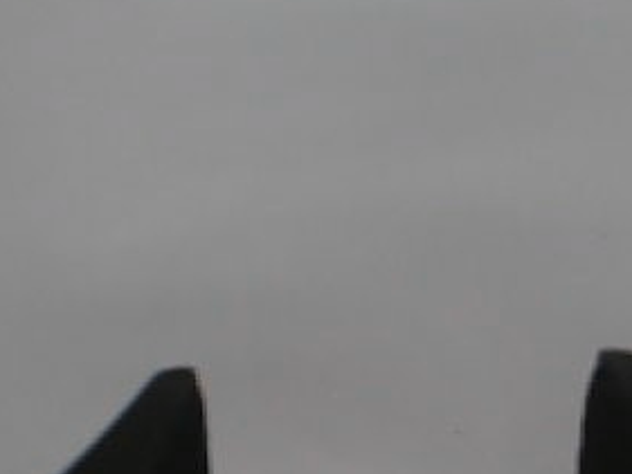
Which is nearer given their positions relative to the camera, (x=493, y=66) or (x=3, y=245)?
(x=493, y=66)

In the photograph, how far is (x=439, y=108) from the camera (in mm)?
270

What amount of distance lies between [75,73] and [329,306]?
0.095 m

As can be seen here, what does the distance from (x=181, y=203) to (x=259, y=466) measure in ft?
0.226

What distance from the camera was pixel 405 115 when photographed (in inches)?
10.73

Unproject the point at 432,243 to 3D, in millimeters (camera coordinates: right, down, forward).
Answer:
(29, 2, 269)

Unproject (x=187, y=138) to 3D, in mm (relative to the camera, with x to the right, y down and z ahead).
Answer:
(-33, -26, 289)

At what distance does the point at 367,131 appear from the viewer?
0.275 metres

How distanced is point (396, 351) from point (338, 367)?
1.5 cm

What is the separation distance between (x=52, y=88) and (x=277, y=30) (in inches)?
2.54

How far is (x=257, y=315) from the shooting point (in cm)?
28.1

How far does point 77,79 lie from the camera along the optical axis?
0.982 ft

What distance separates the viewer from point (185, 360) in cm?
28.6

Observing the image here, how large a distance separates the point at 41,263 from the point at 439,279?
0.106 m

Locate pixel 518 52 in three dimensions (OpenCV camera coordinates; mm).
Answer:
(50, -45, 265)

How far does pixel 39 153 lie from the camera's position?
0.987 ft

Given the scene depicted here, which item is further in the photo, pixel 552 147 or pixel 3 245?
pixel 3 245

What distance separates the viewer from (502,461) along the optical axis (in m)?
0.263

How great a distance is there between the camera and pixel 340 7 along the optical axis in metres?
0.279

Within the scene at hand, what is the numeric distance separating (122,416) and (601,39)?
189mm

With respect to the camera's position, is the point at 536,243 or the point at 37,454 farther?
the point at 37,454
